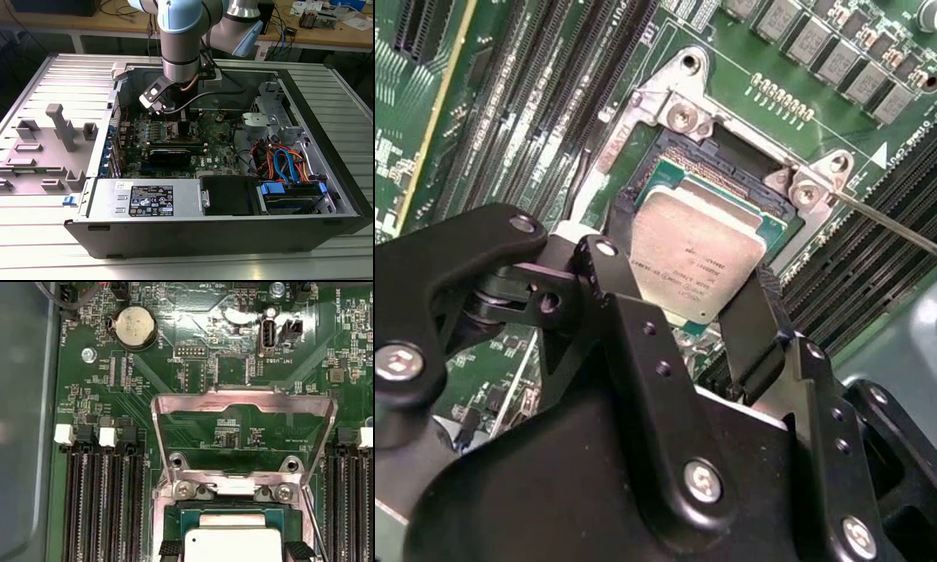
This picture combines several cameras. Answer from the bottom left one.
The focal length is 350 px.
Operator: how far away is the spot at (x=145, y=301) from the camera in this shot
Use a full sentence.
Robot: The camera is separated from the spot at (x=145, y=301) by 17.8 cm.
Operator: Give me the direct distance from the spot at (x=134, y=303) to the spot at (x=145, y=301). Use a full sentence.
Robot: The straight-line distance between the spot at (x=134, y=303) and the spot at (x=145, y=301) is 0.6 cm.
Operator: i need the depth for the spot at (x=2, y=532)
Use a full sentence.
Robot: The depth of the spot at (x=2, y=532) is 14.7 cm.
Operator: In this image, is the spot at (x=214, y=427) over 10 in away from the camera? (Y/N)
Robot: N
